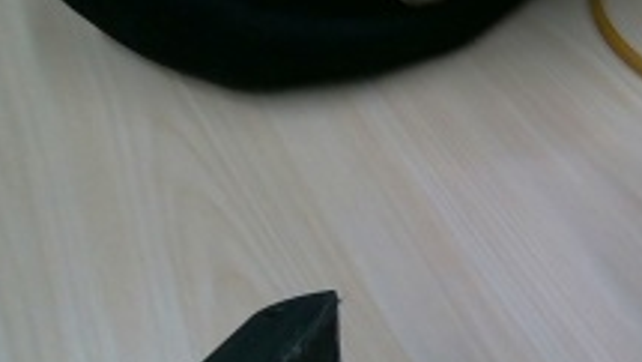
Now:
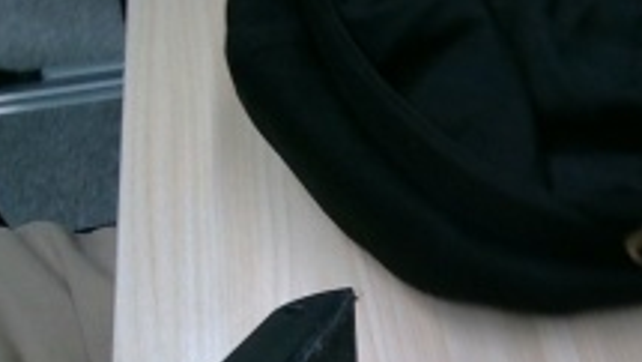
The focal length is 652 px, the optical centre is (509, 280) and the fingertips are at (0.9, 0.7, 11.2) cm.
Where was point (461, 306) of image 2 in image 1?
[278, 93]
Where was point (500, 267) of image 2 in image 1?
[295, 36]
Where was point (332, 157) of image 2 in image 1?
out of view
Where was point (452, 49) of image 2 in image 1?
out of view
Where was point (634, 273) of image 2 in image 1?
[409, 15]
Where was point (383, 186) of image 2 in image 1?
out of view
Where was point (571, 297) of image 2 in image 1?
[365, 53]
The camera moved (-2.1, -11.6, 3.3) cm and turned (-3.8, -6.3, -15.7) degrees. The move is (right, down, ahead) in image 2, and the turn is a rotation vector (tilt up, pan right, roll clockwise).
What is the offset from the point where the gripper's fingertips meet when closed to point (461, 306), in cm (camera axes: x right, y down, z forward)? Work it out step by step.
Match in image 1: (278, 93)
Lens distortion: small
Corrected for the turn = (278, 93) rotated by (3.8, 6.3, 15.7) degrees = (415, 5)
Shift in y = 5 − 306 = -301 px
Pixels from centre = 5 − 280 = -275 px
Depth = (focal length × move down − pixels from centre × move ahead) / shift = (652 × (-11.6) − (-275) × 3.3) / (-301) = (-7563.2 − (-907.5)) / (-301) = -6655.7 / (-301) = 22.1 cm
Right of the camera = (x − centre x) × depth / focal length = (461 − 509) × 22.1 / 652 = -1.6 cm
Down from the camera = (y − centre y) × depth / focal length = (306 − 280) × 22.1 / 652 = 0.9 cm
Offset = (right, down, depth) − fingertips = (-1.6, 0.9, 22.1) − (0.9, 0.7, 11.2) = (-2.5, 0.2, 10.9) cm
Between the fingers? no
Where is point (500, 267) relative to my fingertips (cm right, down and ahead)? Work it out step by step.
Match in image 1: (295, 36)
Lens distortion: small
Corrected for the turn = (295, 36) rotated by (3.8, 6.3, 15.7) degrees = (445, -48)
Shift in y = -48 − 267 = -315 px
Pixels from centre = -48 − 280 = -328 px
Depth = (focal length × move down − pixels from centre × move ahead) / shift = (652 × (-11.6) − (-328) × 3.3) / (-315) = (-7563.2 − (-1082.4)) / (-315) = -6480.8 / (-315) = 20.6 cm
Right of the camera = (x − centre x) × depth / focal length = (500 − 509) × 20.6 / 652 = -0.3 cm
Down from the camera = (y − centre y) × depth / focal length = (267 − 280) × 20.6 / 652 = -0.4 cm
Offset = (right, down, depth) − fingertips = (-0.3, -0.4, 20.6) − (0.9, 0.7, 11.2) = (-1.2, -1.1, 9.4) cm
Between the fingers? no
